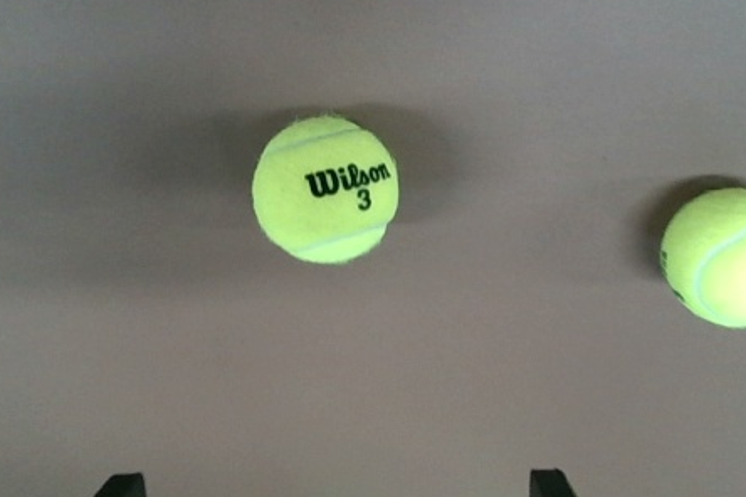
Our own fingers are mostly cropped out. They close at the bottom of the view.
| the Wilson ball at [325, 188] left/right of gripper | Left |
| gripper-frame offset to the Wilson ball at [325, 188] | Left by 0.5 inches / up by 2.8 inches / forward by 4.8 inches |
